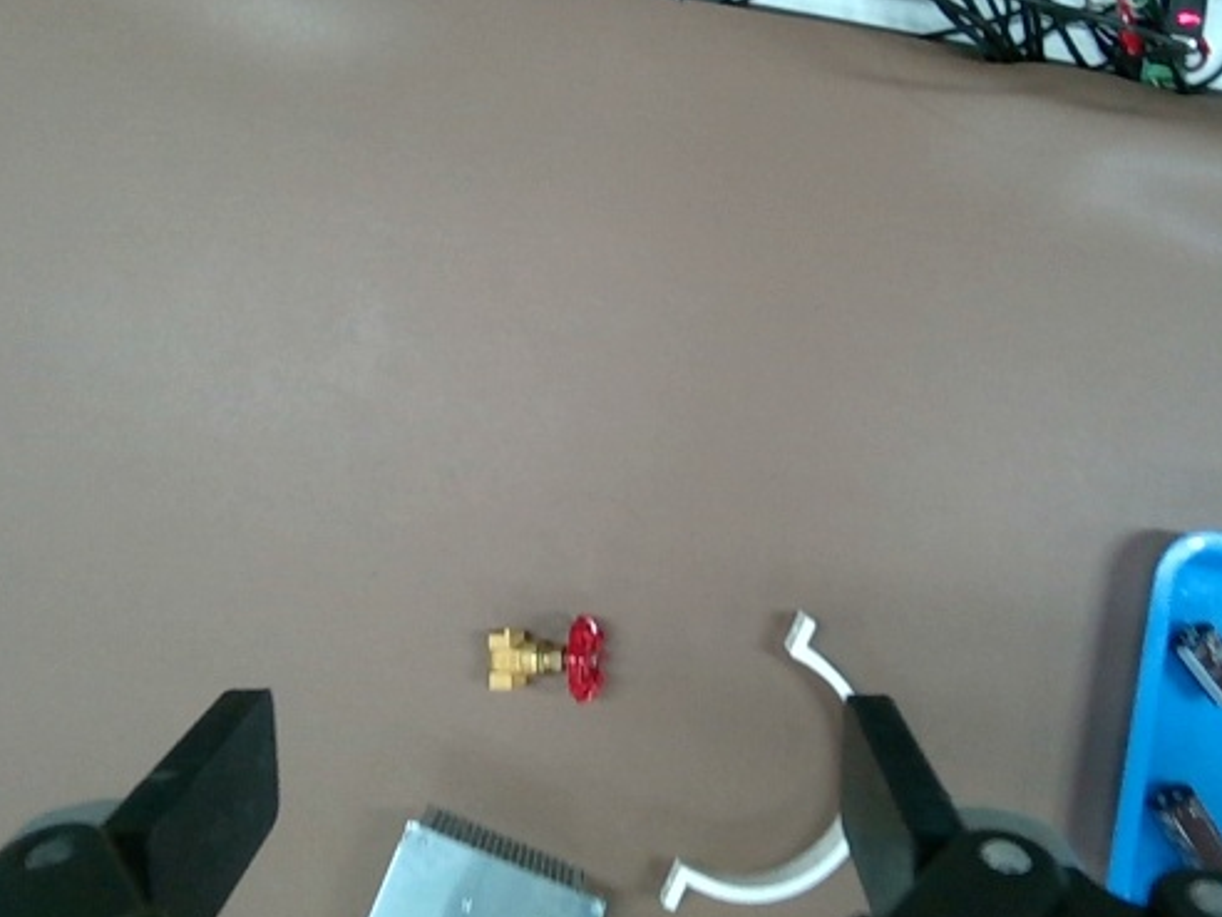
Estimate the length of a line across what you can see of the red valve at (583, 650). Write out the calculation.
Actual size: about 5.2 cm
Edges: (581, 702), (586, 615)
Apparent size = sqrt((586 - 581)^2 + (702 - 615)^2) = 87 px
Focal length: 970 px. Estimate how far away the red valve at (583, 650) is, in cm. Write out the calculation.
Depth = focal length * actual size / apparent size = 970 * 5.2 / 87 = 58.0 cm
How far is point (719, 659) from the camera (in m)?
0.626
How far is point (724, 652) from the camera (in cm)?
62.7
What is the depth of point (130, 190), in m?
0.646
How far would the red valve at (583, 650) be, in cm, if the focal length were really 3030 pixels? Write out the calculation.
Depth = focal length * actual size / apparent size = 3030 * 5.2 / 87 = 181.1 cm
